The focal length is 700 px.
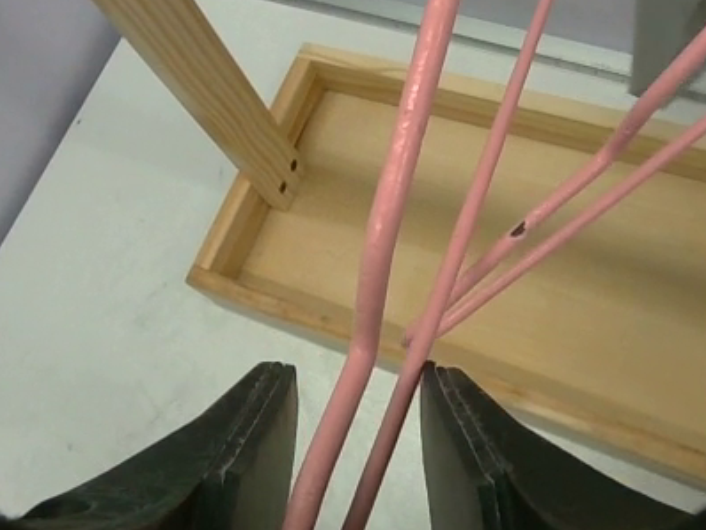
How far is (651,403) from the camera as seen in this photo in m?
0.488

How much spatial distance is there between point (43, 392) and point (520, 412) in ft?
1.380

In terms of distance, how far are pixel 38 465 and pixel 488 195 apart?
0.450 m

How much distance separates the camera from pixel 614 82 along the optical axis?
0.600m

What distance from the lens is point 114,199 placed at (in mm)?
678

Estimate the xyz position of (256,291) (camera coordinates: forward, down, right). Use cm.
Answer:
(55.0, 2.1, -7.6)

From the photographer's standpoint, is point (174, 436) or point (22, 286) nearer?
point (174, 436)

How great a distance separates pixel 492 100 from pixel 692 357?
243 mm

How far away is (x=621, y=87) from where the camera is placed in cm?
59.4

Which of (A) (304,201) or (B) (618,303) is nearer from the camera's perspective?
(B) (618,303)

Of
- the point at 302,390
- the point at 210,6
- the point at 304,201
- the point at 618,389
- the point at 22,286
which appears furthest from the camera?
the point at 210,6

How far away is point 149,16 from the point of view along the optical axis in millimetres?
401

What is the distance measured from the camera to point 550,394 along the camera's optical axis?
1.666ft

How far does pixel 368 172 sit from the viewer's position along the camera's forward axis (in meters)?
0.608

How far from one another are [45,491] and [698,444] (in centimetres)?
51.9

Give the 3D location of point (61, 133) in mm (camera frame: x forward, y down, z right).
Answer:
(737, -138, -307)

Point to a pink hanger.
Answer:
[387,210]

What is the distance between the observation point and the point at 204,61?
1.496ft
